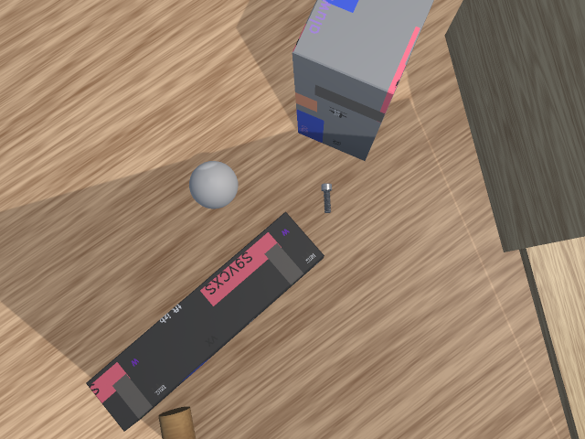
Q1. Along the viewing direction, how far away is the ball near (213, 185)?
A1. ~39.9 centimetres

Q2. Along the viewing direction, how far away is the box near (204, 321)?
A2. ~38.4 centimetres

Q3. Along the viewing direction, how far away is point (452, 0)?
A3. ~45.6 centimetres

Q4. Along the viewing direction, how far away is the bolt near (326, 196)?
A4. ~42.7 centimetres

Q5. Along the viewing direction, how far away is point (464, 17)?
A5. ~39.7 centimetres

